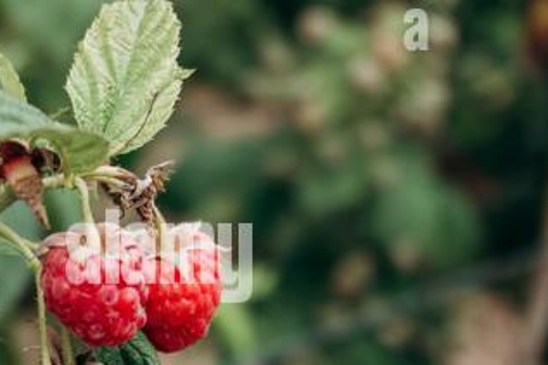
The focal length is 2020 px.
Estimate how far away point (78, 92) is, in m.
0.36
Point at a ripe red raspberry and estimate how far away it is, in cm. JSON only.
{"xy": [182, 288], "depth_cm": 36.1}
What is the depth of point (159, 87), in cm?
36.2
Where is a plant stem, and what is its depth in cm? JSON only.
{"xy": [38, 288], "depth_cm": 35.0}
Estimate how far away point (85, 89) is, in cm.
35.8
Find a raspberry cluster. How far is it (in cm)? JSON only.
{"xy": [133, 286], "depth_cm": 34.6}
